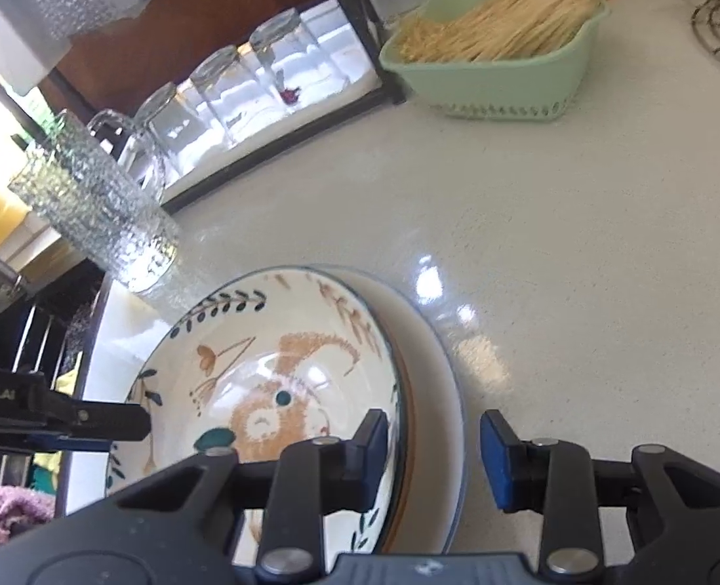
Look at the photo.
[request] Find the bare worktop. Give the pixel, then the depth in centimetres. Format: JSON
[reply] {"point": [654, 267], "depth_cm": 19.9}
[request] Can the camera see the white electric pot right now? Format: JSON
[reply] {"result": false}
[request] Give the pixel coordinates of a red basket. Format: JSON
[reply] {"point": null}
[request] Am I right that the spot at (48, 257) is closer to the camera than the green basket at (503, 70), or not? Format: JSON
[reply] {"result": false}
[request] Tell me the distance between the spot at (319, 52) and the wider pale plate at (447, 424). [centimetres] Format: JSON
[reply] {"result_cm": 34.7}
